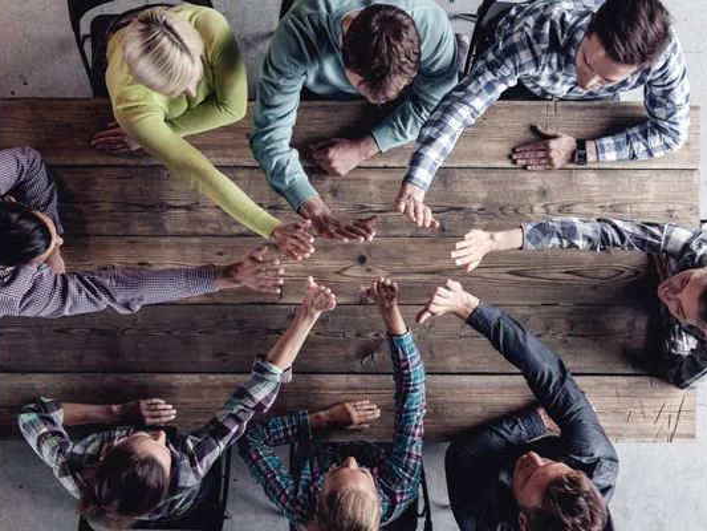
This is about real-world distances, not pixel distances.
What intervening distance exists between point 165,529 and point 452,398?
122cm

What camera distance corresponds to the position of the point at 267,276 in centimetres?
228

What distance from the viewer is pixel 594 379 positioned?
94.4 inches

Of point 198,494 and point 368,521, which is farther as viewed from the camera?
point 198,494

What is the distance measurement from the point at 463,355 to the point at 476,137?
2.68 feet

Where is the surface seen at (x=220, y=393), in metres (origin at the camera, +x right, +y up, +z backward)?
(-0.50, -0.48, -2.39)

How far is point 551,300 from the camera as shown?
7.91ft

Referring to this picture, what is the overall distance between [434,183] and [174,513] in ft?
5.09

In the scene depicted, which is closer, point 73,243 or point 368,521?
point 368,521

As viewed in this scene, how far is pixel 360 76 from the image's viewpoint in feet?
5.87

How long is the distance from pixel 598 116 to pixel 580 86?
35 cm

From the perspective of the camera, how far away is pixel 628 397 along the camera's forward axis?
7.88 feet

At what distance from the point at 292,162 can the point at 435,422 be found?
1.09 metres

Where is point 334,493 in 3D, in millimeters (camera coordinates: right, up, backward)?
(-60, -730, -2060)

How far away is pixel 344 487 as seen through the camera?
207 centimetres

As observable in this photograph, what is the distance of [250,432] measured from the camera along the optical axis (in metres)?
2.37

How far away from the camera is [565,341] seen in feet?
7.90

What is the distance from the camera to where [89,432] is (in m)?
2.34

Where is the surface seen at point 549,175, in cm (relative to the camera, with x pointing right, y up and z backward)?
(73, 33, -240)

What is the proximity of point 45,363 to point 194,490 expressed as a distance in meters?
0.73
